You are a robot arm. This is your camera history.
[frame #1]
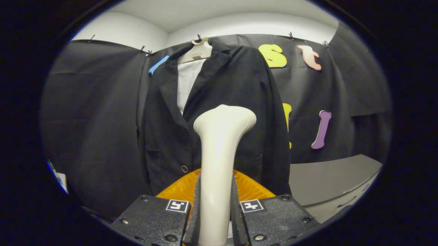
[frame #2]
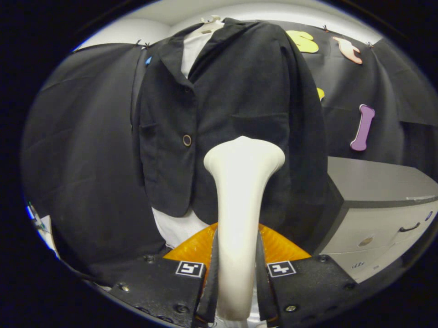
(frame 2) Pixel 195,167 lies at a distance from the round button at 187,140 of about 0.06 meters.
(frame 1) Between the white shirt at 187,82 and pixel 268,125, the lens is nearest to pixel 268,125.
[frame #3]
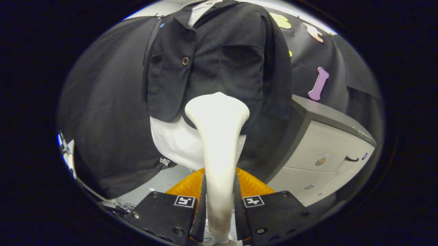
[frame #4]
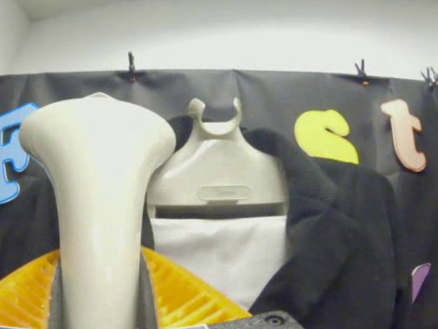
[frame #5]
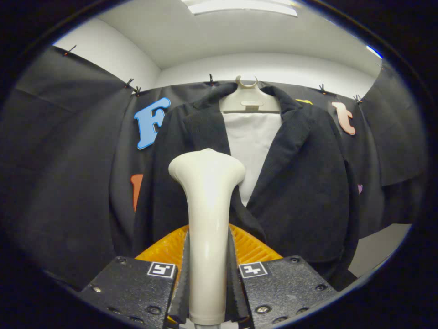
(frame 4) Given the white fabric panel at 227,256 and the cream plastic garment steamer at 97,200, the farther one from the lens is the white fabric panel.
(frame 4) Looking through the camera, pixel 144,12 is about 1.78 meters away.
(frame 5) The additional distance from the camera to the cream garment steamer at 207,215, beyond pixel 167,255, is 0.04 meters.
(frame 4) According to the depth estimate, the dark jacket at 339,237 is 0.22 meters from the camera.
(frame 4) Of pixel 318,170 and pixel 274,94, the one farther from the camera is pixel 274,94.
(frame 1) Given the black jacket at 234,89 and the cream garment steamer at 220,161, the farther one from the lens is the black jacket.
